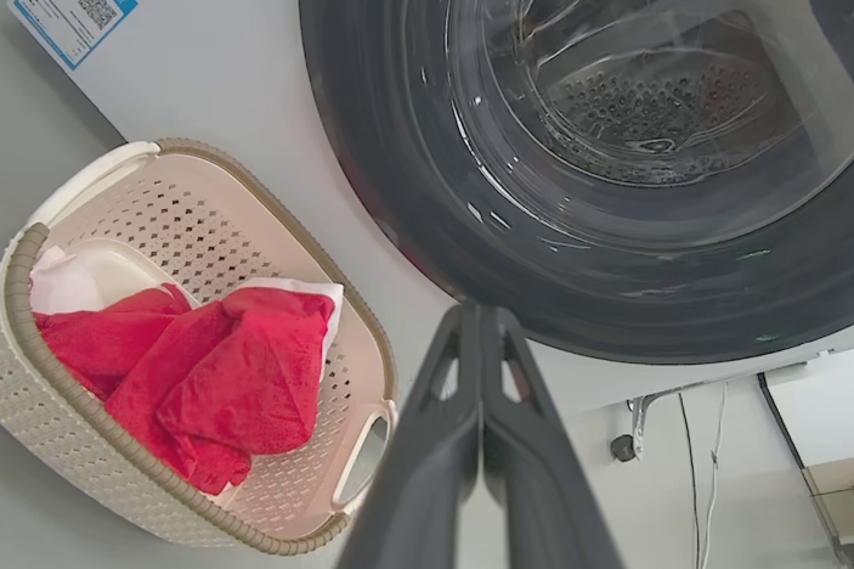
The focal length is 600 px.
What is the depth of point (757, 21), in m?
0.38
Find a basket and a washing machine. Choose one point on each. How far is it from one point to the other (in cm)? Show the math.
Basket: pixel (163, 201), depth ≈ 46.5 cm
Washing machine: pixel (751, 82), depth ≈ 40.0 cm
Gap across the image ≈ 44.1 cm
Depth gap = 46.5 - 40.0 = 6.5 cm
Straight-line distance = sqrt(gap across the image^2 + depth gap^2) = sqrt(44.1^2 + 6.5^2) = 44.6 cm
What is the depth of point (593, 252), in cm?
46.0
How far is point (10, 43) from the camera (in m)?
0.48
